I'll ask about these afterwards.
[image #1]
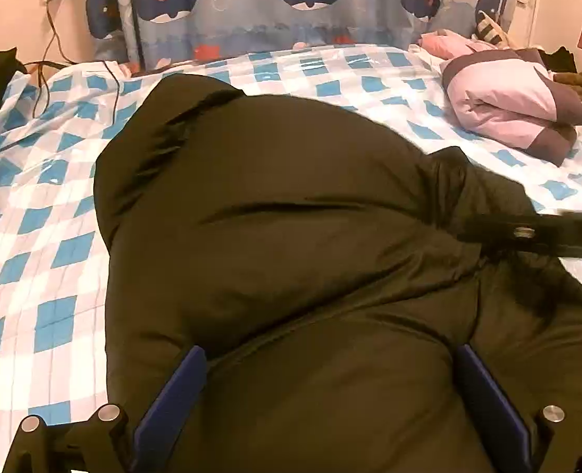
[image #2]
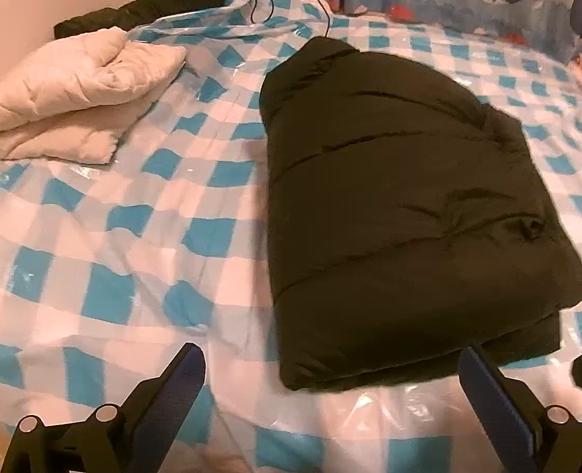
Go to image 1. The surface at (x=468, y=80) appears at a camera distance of 55.4 centimetres.
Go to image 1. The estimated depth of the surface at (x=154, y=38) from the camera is 79.0 centimetres.
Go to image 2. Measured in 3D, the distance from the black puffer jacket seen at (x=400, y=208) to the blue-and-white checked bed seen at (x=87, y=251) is 31.7 centimetres.
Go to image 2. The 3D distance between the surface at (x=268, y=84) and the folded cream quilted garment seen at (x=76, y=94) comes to 24.7 centimetres.
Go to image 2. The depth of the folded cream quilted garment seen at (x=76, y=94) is 30.6 centimetres.
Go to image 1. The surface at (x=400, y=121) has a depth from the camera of 52.7 centimetres.
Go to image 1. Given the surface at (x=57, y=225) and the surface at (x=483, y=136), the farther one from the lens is the surface at (x=483, y=136).
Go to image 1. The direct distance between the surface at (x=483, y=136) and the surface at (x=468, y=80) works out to 14.1 centimetres.
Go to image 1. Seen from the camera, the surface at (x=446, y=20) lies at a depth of 99.4 centimetres.
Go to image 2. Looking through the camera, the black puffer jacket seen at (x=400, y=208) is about 19.8 centimetres away.
